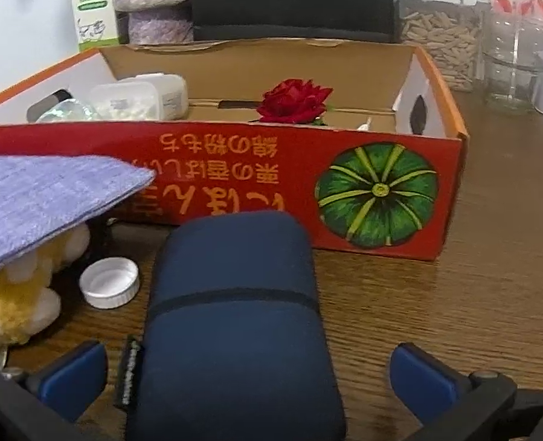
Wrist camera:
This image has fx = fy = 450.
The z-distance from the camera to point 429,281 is 0.22 metres.
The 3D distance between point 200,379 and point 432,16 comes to 0.49 metres.
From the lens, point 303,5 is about 0.51 metres away.
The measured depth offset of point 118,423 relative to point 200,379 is 0.03 metres.
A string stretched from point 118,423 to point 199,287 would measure 0.06 metres.
